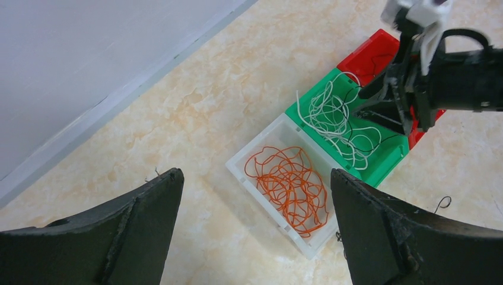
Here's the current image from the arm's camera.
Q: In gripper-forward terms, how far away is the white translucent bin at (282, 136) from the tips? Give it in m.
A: 0.187 m ahead.
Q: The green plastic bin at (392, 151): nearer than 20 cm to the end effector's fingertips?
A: no
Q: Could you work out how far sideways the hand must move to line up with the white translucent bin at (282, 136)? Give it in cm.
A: Around 4.1 cm right.
